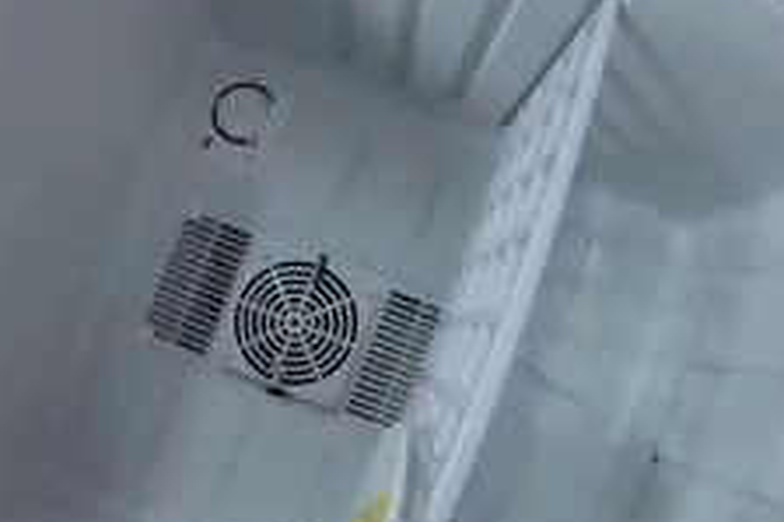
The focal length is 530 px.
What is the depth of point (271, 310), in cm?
34.5
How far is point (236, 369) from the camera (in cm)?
34.6
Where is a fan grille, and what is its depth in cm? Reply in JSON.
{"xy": [295, 324], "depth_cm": 34.5}
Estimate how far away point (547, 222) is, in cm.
18.8
